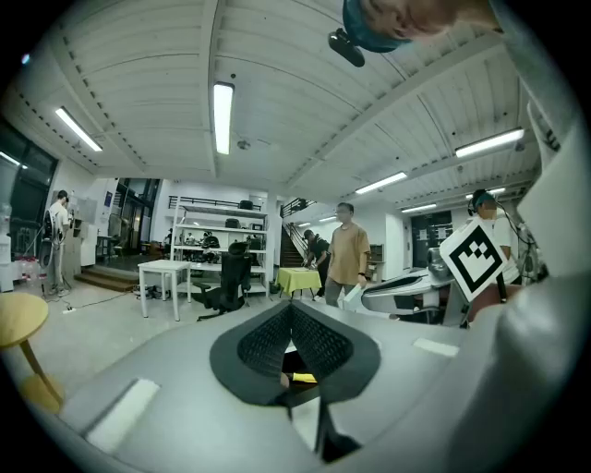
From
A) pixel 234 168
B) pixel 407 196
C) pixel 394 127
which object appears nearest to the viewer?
pixel 394 127

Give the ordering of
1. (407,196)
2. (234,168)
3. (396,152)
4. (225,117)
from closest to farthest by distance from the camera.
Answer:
(225,117), (396,152), (234,168), (407,196)

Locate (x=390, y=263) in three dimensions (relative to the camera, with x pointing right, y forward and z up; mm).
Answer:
(3529, 4355, -1069)

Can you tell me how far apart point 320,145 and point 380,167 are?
5.168 feet

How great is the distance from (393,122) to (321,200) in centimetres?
302.3

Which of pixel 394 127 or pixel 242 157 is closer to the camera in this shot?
pixel 394 127

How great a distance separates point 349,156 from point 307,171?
3.050 feet

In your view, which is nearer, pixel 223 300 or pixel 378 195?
pixel 223 300

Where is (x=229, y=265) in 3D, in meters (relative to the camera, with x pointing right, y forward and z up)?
(-0.720, 1.503, -0.363)

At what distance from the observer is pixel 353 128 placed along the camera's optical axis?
5.326 ft

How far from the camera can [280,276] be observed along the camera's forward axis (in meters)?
2.892

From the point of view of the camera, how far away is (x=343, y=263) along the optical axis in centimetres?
148.2

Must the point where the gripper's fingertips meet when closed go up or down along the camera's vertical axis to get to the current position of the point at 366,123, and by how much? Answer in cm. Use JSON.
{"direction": "up", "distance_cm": 152.6}

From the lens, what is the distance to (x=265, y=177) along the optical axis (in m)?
3.516

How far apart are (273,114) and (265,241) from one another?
8.744 ft

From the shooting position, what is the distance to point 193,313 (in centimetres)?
173.4

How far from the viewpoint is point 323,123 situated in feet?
5.646

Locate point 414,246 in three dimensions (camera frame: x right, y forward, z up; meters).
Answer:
(5.656, 5.231, -0.561)

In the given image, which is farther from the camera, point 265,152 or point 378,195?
point 378,195

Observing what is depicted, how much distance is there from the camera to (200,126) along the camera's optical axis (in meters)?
1.628

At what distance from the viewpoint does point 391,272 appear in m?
4.389

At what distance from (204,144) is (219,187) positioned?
5366mm

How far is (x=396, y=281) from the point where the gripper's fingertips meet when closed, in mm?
164

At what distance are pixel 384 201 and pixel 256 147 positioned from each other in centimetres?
459.2

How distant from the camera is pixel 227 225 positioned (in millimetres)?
2804

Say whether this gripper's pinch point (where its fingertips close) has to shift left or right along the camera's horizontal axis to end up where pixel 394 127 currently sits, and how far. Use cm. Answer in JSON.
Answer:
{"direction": "right", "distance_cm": 158.2}

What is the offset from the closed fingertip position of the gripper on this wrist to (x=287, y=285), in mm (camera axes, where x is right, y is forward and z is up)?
(-90, 2358, -902)
